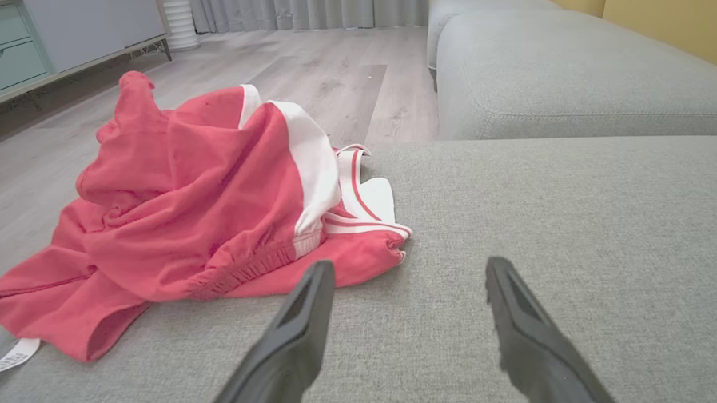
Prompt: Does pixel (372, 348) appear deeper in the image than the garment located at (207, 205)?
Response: nope

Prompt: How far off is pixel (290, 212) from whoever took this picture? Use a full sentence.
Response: Pixel (290, 212) has a depth from the camera of 255 mm.

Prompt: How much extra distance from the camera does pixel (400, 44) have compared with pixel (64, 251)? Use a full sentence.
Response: Behind pixel (64, 251), at a greater camera distance, sits pixel (400, 44), by 2634 mm.

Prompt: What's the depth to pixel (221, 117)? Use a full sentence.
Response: Relative to the camera, pixel (221, 117) sits at a depth of 302 mm.

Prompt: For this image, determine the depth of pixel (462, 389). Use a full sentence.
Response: The camera is separated from pixel (462, 389) by 179 mm.

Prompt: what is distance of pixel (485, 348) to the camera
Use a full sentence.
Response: The picture puts pixel (485, 348) at a depth of 194 mm.

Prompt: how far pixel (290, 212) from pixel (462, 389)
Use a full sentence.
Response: As the crow flies, pixel (290, 212) to pixel (462, 389) is 147 mm.

